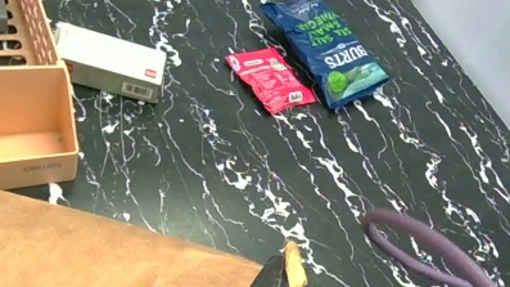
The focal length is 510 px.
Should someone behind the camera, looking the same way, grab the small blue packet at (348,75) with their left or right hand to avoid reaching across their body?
Right

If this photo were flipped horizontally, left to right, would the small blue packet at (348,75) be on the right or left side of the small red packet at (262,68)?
Left

